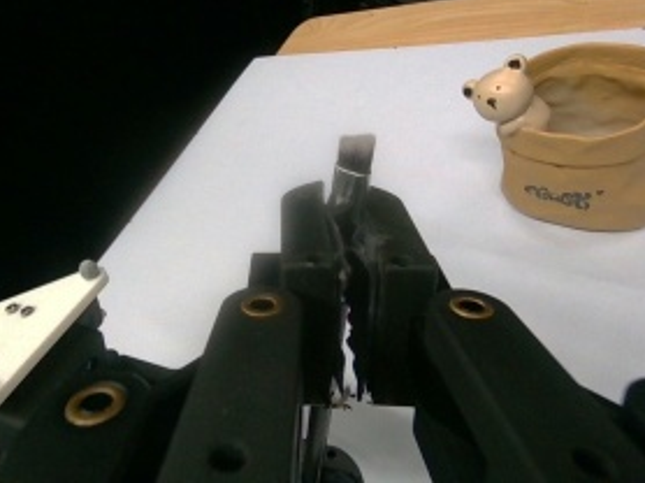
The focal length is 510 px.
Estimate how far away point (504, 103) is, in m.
0.235
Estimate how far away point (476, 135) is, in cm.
36.0
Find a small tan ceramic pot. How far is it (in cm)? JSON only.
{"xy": [585, 168], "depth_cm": 23.5}
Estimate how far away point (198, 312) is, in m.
0.391
